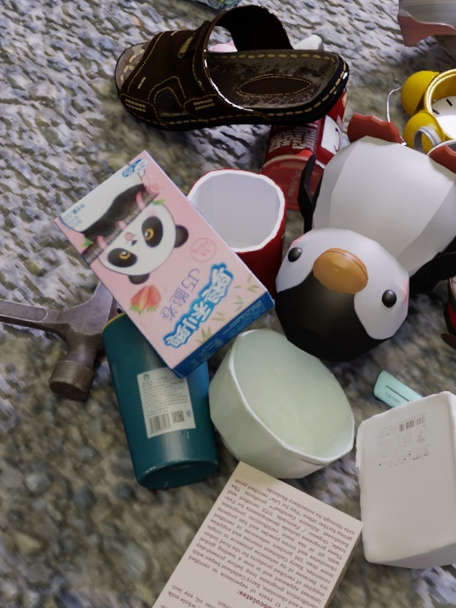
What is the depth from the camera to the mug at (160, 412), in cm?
66.6
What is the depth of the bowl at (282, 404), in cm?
66.1
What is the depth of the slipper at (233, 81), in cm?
81.7
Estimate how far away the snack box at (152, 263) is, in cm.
65.1
